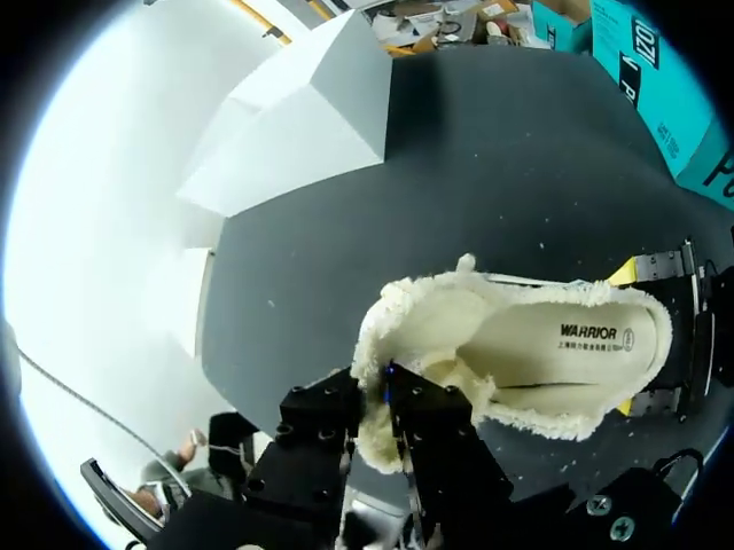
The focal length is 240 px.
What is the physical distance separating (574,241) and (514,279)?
0.236ft

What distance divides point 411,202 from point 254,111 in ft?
1.75

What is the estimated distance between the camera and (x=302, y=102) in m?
0.17

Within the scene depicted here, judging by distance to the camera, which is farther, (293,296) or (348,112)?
(293,296)

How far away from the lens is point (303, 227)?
0.32m

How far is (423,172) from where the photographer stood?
24.2cm

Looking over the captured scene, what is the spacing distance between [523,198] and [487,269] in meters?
0.08

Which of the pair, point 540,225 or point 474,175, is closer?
point 540,225

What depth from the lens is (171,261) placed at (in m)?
0.92

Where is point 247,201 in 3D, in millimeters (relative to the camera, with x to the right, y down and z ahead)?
(-226, -143, 375)

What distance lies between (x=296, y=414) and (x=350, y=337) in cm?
17.6

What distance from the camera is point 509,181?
7.68 inches

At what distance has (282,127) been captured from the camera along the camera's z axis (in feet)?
0.67

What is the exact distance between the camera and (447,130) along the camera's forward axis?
0.775 feet

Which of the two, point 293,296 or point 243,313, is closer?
point 293,296

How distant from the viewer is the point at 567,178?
165 mm

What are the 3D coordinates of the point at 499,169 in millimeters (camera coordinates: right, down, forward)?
(127, -113, 202)

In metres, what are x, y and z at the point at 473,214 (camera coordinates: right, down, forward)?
(0.094, -0.063, 0.209)

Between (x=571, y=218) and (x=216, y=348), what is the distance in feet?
1.88

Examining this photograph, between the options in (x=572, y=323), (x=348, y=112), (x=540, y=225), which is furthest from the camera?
(x=348, y=112)

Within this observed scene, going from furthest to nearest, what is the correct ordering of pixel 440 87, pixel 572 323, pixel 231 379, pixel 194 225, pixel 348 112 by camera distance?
pixel 194 225, pixel 231 379, pixel 440 87, pixel 348 112, pixel 572 323

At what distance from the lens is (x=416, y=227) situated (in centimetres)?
23.5

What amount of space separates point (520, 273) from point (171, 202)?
4.636 ft
